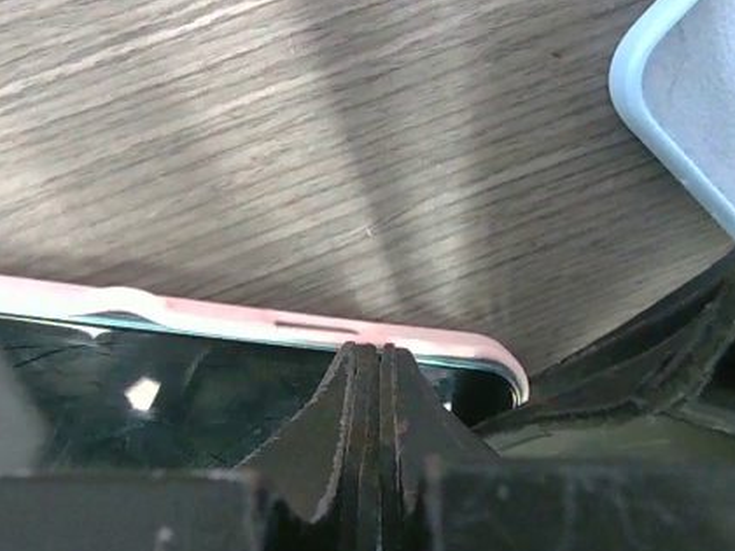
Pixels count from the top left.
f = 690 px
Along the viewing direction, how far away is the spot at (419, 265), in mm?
Roughly 160 mm.

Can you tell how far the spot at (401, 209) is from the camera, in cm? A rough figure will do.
Roughly 15 cm.

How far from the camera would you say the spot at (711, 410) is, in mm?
Roughly 88 mm.

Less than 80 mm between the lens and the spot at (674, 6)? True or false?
False.

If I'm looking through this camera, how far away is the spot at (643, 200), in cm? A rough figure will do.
Roughly 16 cm.

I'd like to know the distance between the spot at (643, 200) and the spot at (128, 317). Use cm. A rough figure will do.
Roughly 12 cm.

